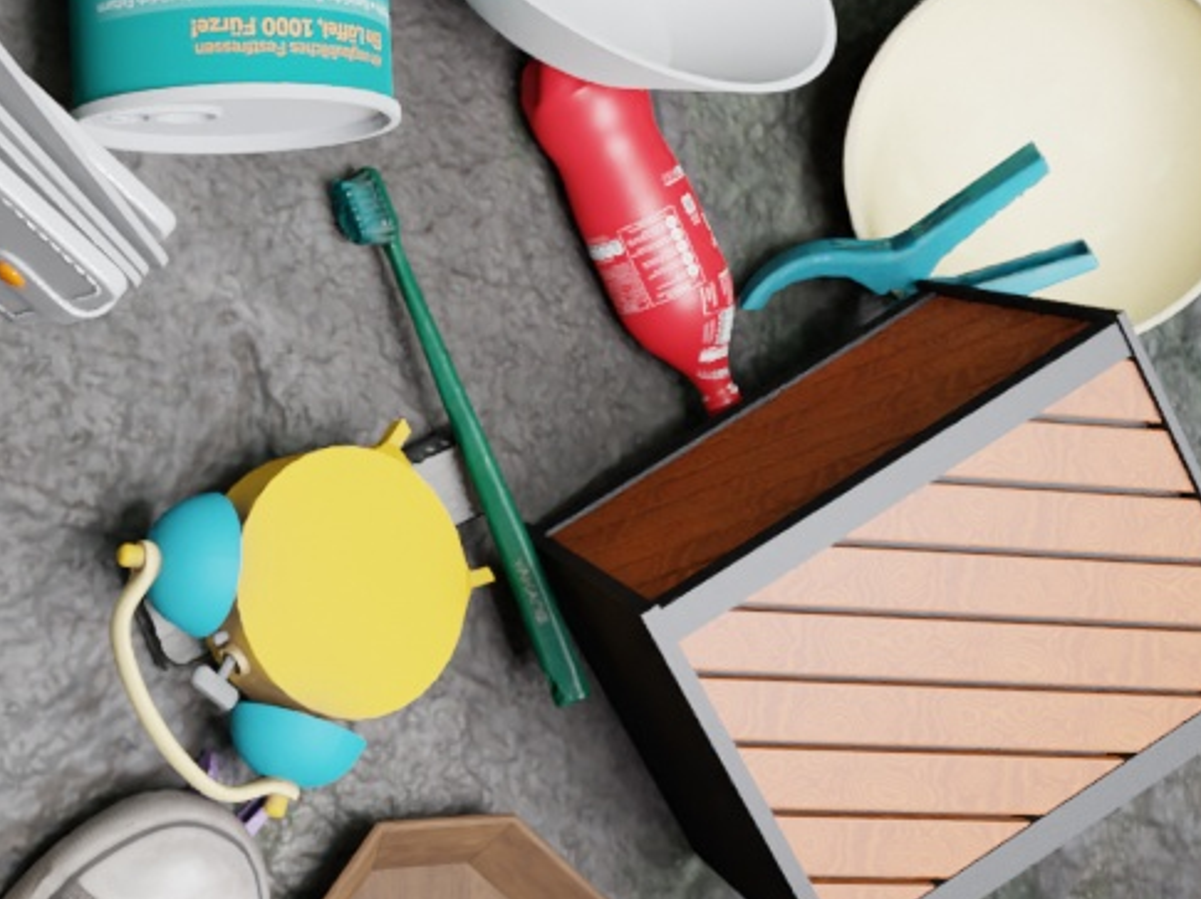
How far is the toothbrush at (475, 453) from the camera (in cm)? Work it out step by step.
Edges: (346, 172), (567, 705)
Actual size parallel to the image plane ≈ 19.0 cm
Apparent size = sqrt((567 - 346)^2 + (705 - 172)^2) = 577 px
Focal length ≈ 2270 px
Distance = focal length * actual size / apparent size = 2270 * 19.0 / 577 = 74.7 cm
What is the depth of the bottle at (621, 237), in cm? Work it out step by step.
Edges: (551, 67), (714, 415)
Actual size parallel to the image plane ≈ 13.4 cm
Apparent size = sqrt((714 - 551)^2 + (415 - 67)^2) = 384 px
Distance = focal length * actual size / apparent size = 2270 * 13.4 / 384 = 79.2 cm
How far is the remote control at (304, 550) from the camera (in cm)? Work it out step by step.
Edges: (127, 574), (491, 574)
Actual size parallel to the image plane ≈ 11.8 cm
Apparent size = 491 - 127 = 364 px
Distance = focal length * actual size / apparent size = 2270 * 11.8 / 364 = 73.6 cm
